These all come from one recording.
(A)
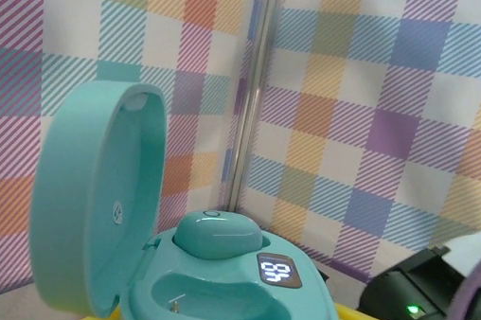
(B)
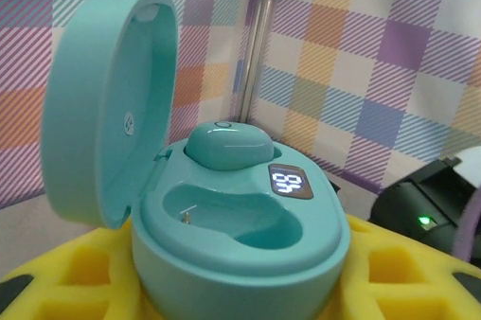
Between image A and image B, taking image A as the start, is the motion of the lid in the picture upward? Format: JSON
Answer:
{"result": "yes"}
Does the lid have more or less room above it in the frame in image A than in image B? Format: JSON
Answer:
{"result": "more"}
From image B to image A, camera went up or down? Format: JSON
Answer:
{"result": "up"}
